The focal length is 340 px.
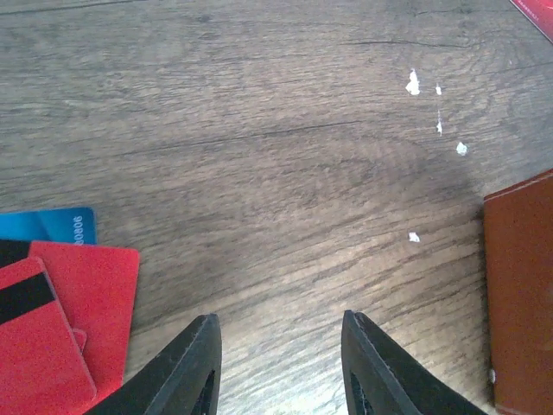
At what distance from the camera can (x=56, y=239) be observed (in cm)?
12.4

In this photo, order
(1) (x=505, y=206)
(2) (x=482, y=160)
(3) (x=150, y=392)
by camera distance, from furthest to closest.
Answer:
(2) (x=482, y=160)
(1) (x=505, y=206)
(3) (x=150, y=392)

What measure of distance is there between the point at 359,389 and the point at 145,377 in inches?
2.05

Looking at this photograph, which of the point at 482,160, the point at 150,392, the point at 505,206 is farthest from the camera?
the point at 482,160

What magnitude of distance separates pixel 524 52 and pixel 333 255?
0.198 meters

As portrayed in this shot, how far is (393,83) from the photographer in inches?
7.28

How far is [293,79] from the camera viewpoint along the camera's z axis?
0.550 ft

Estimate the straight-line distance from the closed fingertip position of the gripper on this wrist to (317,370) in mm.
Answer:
59

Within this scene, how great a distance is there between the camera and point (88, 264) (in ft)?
0.409

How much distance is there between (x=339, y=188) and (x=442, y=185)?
6.2 cm

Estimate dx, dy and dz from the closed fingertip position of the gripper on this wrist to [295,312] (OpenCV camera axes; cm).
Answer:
(0.6, 0.9, 4.9)

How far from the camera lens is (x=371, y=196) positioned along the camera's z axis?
166 mm

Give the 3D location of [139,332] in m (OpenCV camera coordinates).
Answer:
(-0.053, 0.046, 0.126)

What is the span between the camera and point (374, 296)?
0.512 ft

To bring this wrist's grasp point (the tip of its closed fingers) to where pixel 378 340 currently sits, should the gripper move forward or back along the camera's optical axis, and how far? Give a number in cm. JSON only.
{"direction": "back", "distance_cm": 2.1}

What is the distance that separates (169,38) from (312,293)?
132 millimetres

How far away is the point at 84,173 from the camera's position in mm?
132

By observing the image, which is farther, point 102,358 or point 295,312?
point 295,312

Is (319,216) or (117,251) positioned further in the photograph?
(319,216)

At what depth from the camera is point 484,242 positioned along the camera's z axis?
0.181 m

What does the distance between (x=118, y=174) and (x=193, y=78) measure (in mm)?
55

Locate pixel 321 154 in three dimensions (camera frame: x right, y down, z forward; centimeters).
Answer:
(2.0, -2.7, 16.3)

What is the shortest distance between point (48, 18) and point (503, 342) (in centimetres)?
24.7

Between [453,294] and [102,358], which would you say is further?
[453,294]

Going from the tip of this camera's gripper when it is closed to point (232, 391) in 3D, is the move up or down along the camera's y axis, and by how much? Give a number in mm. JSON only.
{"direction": "down", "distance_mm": 36}

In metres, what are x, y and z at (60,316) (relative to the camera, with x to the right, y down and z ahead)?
(-0.077, 0.037, 0.118)

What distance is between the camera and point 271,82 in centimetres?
16.4
